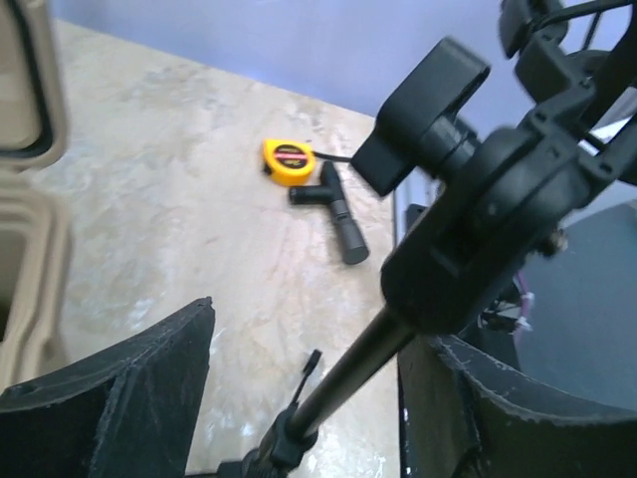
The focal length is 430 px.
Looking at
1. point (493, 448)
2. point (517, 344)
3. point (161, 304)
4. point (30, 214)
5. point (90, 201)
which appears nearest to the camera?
point (493, 448)

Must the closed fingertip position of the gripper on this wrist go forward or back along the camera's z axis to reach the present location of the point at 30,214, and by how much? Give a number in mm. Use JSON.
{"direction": "forward", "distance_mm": 34}

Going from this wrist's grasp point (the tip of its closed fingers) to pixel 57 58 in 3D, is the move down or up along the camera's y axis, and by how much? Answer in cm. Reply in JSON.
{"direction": "up", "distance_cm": 9.5}

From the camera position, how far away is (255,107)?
21.71 inches

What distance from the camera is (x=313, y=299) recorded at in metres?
0.403

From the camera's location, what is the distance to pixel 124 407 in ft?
0.266

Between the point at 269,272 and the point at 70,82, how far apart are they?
320 millimetres

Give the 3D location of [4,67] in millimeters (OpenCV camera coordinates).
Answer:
(-137, -75, 189)

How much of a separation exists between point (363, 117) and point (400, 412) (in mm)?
411

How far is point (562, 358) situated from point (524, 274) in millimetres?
103

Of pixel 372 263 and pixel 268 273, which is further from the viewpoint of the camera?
pixel 372 263

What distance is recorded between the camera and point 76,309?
0.335 meters

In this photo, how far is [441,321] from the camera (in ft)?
0.325

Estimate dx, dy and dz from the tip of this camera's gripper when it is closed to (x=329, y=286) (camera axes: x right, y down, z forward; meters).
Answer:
(0.016, 0.020, 0.268)

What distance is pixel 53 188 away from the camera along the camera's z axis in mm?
395

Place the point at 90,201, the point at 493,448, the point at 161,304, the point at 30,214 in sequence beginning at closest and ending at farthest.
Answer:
1. the point at 493,448
2. the point at 30,214
3. the point at 161,304
4. the point at 90,201

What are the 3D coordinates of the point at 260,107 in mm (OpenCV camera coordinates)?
(-75, -170, 555)

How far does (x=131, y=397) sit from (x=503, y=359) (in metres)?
0.401

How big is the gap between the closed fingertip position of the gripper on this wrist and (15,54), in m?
0.141

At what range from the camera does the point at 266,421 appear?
0.324 meters

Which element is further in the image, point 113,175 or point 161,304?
point 113,175

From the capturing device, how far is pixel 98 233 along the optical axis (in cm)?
38.1

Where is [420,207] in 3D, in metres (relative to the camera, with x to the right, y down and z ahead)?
(0.122, -0.037, 0.508)

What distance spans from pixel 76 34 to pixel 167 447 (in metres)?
0.593

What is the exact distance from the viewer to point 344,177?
0.519 meters

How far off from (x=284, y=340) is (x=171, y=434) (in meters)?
0.266

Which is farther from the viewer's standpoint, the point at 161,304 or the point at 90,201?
the point at 90,201
